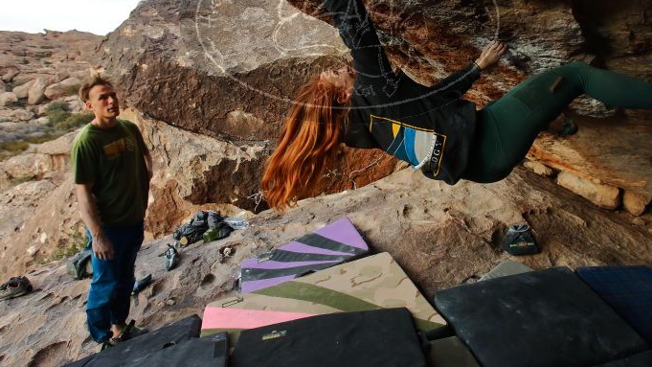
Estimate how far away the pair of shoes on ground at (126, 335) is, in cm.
286.1
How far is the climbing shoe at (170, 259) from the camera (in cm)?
375.4
